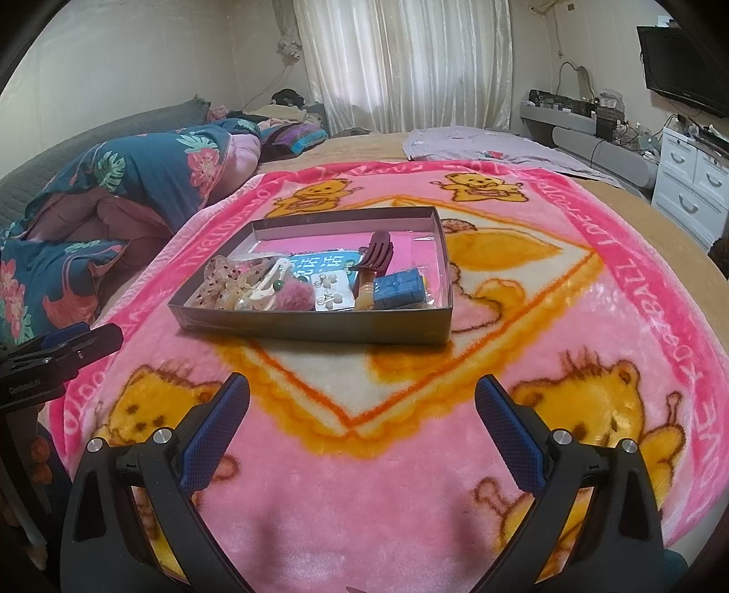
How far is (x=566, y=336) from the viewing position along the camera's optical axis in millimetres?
206

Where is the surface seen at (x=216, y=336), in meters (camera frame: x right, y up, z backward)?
(-0.156, -0.040, -0.271)

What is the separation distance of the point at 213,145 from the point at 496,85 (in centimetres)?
275.0

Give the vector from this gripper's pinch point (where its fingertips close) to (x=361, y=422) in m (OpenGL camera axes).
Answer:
(-0.002, -0.048, -0.051)

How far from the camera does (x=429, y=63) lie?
1.864 metres

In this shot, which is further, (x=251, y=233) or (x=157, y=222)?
(x=157, y=222)

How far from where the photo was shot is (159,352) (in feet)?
0.847

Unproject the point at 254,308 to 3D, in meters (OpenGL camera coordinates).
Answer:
(-0.110, -0.009, -0.275)

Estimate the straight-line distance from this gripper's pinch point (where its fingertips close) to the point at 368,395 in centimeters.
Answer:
7.7

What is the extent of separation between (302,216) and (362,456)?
36.1cm

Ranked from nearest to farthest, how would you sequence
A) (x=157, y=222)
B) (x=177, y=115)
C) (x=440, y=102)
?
(x=157, y=222), (x=177, y=115), (x=440, y=102)

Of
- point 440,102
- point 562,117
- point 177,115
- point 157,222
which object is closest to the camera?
point 157,222

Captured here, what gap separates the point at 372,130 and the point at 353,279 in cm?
258.6

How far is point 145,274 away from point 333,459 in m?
0.514

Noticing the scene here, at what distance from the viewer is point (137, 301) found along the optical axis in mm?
369

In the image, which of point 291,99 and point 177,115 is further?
point 291,99

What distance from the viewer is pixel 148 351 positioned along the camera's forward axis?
0.263m

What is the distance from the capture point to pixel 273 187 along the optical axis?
68.3 centimetres

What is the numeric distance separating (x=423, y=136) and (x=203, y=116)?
161.7cm

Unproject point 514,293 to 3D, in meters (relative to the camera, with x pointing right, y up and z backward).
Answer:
(0.161, 0.006, -0.264)

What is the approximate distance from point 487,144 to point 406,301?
43.61 inches

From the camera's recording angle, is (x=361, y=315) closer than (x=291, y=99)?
Yes

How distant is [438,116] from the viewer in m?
2.224

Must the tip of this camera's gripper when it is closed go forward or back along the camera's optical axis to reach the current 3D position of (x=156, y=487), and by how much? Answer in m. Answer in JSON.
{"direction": "back", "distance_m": 0.087}

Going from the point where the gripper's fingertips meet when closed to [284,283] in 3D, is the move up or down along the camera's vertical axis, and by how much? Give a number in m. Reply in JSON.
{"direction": "up", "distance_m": 0.052}

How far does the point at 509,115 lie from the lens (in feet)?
6.899

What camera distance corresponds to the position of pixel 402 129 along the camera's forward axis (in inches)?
91.95
